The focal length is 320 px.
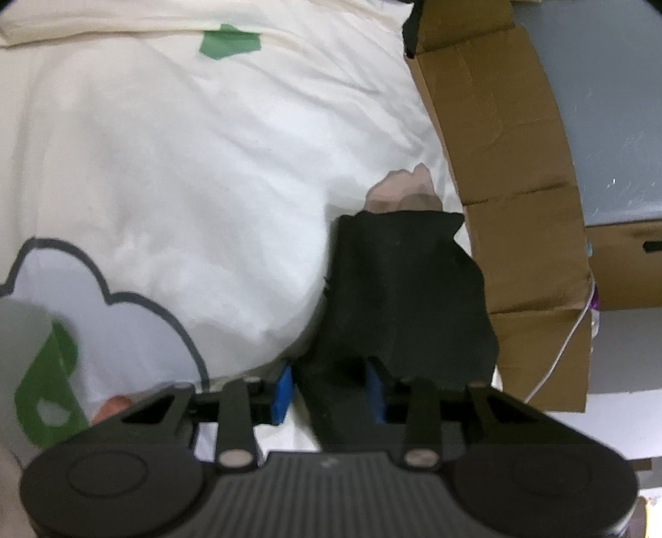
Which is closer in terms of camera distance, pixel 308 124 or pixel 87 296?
pixel 87 296

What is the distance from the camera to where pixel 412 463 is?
5.5 centimetres

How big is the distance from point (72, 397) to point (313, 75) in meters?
0.22

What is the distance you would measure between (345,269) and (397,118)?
18.6 cm

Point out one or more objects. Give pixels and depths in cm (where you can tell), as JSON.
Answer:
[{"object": "black garment", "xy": [400, 297], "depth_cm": 20.0}, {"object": "cream bedsheet", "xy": [203, 169], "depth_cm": 12.6}, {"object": "grey bin", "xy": [609, 109]}, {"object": "white cable", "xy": [560, 354]}]

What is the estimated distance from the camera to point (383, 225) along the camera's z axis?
20.7 centimetres

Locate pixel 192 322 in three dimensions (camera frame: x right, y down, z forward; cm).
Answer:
(-5.5, 2.1, 11.6)

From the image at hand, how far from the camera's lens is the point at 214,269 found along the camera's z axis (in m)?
0.13

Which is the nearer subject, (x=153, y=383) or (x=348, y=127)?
(x=153, y=383)

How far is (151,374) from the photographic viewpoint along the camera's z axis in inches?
3.88

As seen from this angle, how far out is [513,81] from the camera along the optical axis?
0.38 metres

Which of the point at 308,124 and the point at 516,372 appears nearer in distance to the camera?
the point at 308,124

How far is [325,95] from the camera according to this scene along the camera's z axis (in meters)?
0.20

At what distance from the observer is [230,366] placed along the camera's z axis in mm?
126

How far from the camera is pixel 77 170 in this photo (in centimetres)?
8.3

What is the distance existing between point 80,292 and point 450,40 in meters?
0.57

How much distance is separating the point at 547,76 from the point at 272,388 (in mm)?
566

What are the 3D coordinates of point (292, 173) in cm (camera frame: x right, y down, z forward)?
(-2.1, -5.2, 16.8)
